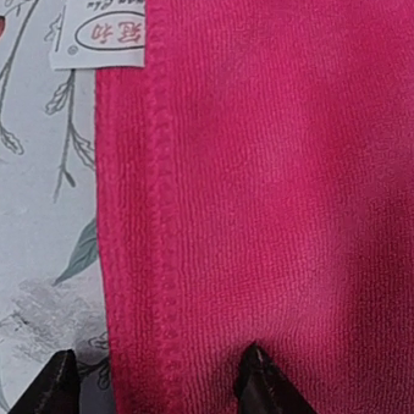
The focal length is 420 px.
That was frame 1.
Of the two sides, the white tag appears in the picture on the left.
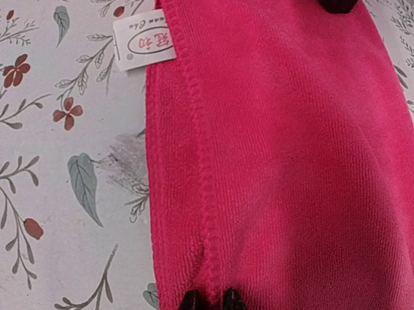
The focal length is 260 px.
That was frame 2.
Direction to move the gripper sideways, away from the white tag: right.
